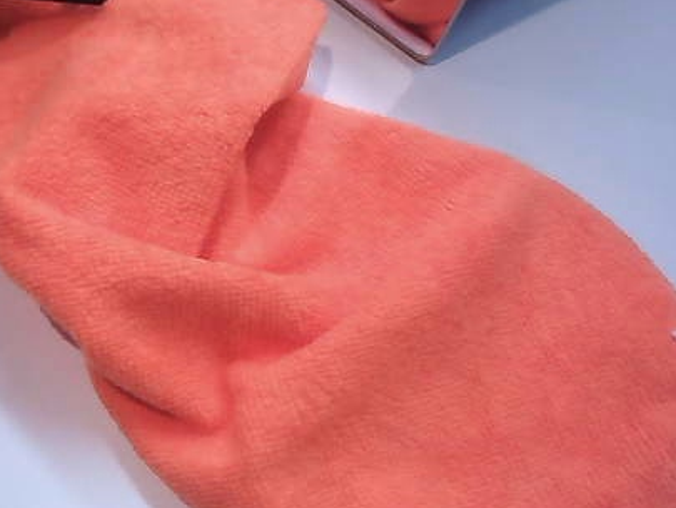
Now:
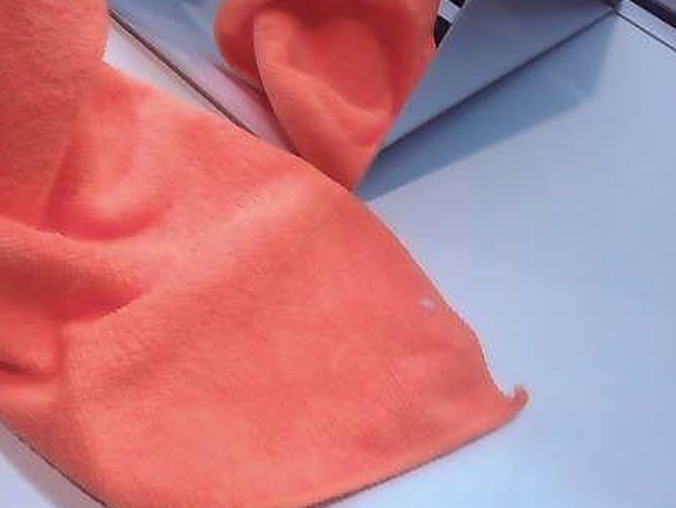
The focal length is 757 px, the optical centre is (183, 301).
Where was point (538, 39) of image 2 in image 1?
out of view
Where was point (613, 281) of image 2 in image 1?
out of view
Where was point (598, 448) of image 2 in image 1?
out of view
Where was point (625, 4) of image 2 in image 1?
out of view
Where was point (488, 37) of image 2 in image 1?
out of view
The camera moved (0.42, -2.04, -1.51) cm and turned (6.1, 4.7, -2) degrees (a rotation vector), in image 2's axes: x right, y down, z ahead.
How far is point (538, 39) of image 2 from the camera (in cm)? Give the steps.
Match in image 1: out of view, so can't triangulate
Estimated depth ≈ 36.8 cm
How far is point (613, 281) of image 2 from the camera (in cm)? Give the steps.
Match in image 1: out of view, so can't triangulate
Estimated depth ≈ 30.9 cm
